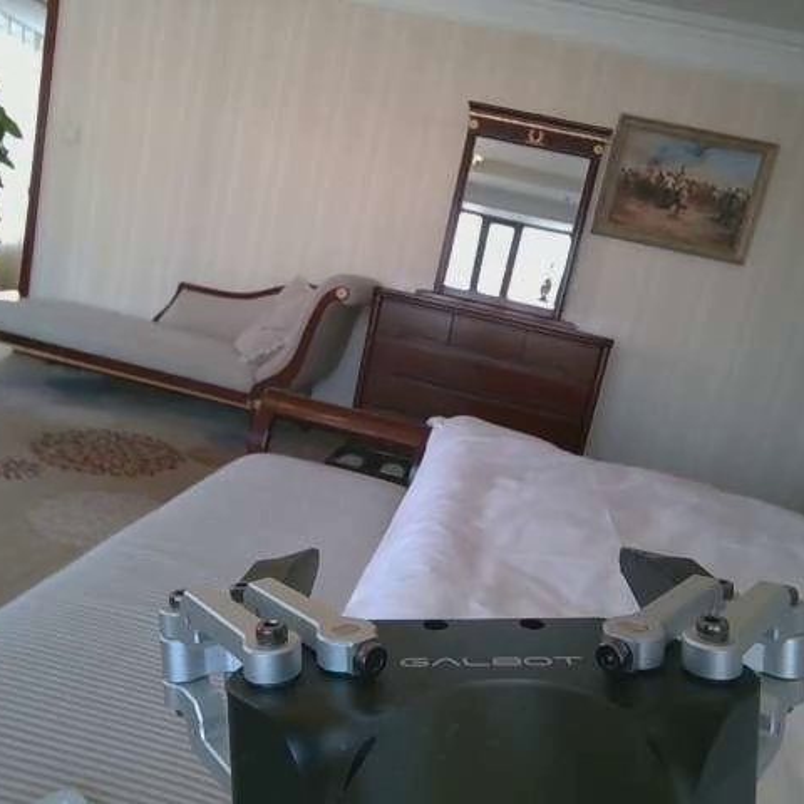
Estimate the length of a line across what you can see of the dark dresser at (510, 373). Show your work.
Physical size ≈ 113.4 cm
Edges: (366, 343), (599, 392)
Size in the image = √((599 - 366)² + (392 - 343)²) = 238 px
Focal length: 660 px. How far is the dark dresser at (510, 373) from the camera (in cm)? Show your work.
Depth = focal length · physical size / size in the image = 660 · 113.4 / 238 = 314.5 cm
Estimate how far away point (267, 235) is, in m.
3.642
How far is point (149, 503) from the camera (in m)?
2.260
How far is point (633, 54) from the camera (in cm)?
330.0
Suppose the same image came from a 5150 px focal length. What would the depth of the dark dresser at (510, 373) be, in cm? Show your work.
Depth = focal length · physical size / size in the image = 5150 · 113.4 / 238 = 2453.8 cm
